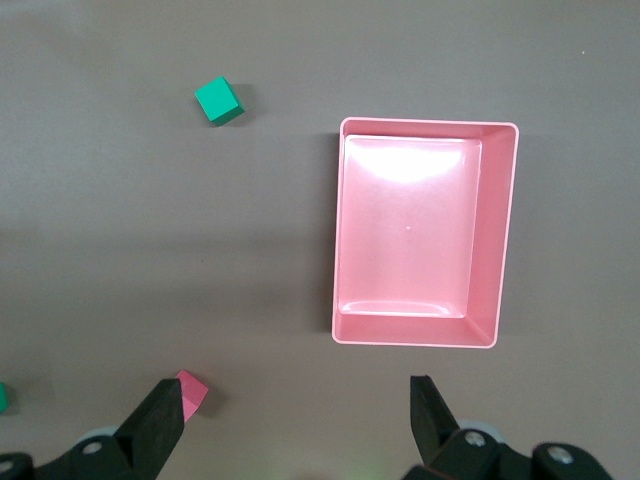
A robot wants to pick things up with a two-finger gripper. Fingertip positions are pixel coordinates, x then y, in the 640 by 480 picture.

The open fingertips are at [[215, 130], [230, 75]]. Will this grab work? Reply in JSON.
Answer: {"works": true}

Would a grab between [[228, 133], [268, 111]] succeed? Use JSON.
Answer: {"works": false, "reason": "misses"}

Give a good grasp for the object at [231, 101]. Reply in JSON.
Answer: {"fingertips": [[203, 114], [243, 91]]}

